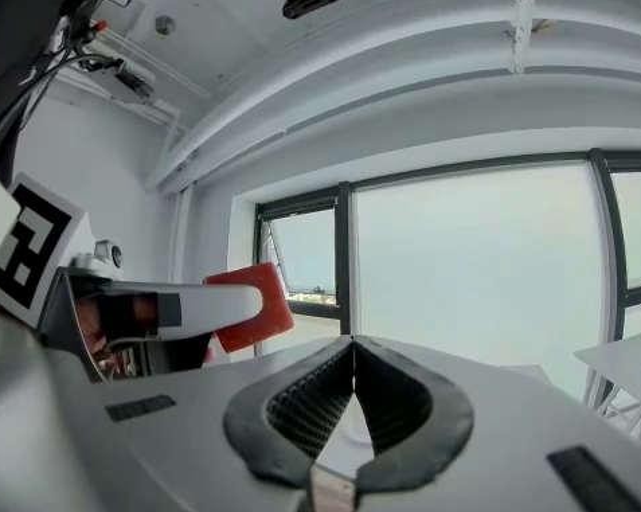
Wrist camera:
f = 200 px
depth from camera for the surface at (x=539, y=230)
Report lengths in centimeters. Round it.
70

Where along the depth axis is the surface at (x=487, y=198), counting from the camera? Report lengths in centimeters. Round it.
86

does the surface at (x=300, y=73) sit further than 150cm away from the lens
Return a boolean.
false

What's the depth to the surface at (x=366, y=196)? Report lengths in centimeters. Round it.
128

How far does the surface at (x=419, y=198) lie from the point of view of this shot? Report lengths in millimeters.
1079

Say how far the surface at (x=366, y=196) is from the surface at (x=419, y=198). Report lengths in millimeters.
354

